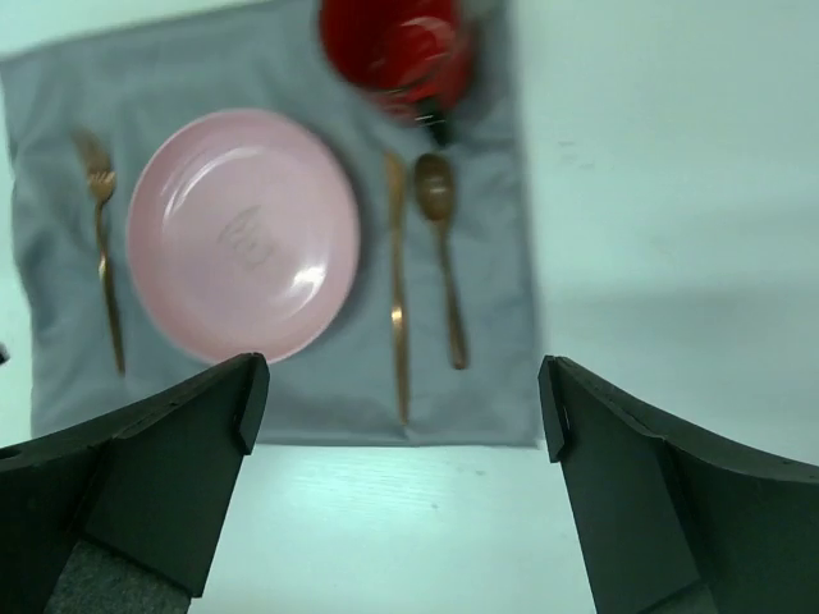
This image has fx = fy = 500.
[request] I'm aiming for the spoon @ [433, 172]: left or right from here?
[reply] right
[request] how far left or right do the fingers have to go to be in line with the plate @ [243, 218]
No need to be exact.
[reply] 14 centimetres left
[request] which way to nudge the arm for the matt grey cloth @ [132, 86], left or right
[reply] left
[request] if the hand moves 50 centimetres straight ahead, does it still fall short of the spoon @ [433, 172]
[reply] no
[request] How far ahead along the tool axis is the plate from the TCP? No need to be exact.
[reply] approximately 23 centimetres
